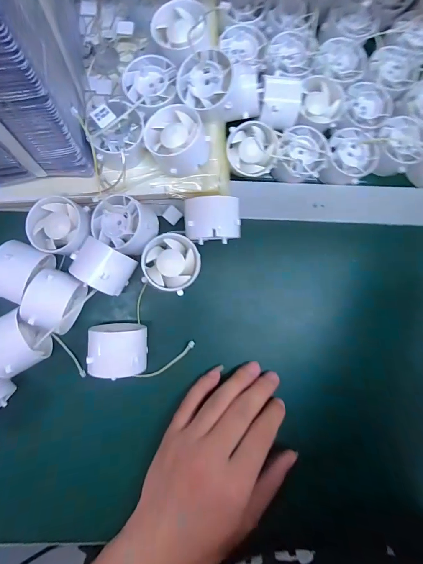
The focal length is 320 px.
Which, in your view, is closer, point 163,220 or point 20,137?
point 20,137

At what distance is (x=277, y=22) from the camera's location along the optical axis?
0.296 metres

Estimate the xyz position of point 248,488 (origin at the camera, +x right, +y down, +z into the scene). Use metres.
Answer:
(0.025, 0.151, 0.263)

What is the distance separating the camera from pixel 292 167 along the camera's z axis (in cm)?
30.2

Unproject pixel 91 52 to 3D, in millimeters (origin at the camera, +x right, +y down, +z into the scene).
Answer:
(-116, -221, 266)

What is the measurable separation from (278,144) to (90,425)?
35.9 centimetres

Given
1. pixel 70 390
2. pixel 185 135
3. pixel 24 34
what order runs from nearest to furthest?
pixel 24 34
pixel 185 135
pixel 70 390

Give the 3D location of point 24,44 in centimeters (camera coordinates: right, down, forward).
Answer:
(-9.0, -11.5, 13.0)

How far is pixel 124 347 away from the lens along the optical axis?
274 mm

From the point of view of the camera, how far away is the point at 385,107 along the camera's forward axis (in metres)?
0.309

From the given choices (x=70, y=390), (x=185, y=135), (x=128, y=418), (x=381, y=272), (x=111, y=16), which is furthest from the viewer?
(x=381, y=272)

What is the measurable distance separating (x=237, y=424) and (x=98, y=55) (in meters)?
0.357

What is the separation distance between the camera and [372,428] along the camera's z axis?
472mm

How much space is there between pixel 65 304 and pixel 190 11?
277mm

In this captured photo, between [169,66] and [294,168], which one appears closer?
[169,66]

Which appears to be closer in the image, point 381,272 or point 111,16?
point 111,16

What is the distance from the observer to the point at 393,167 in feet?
1.063

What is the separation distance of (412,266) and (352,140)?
20.9 cm

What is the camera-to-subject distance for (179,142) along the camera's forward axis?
9.87 inches

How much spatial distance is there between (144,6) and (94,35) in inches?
2.35

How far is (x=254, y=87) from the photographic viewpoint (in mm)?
270

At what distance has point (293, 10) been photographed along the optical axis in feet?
0.971

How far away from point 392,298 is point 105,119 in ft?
1.400
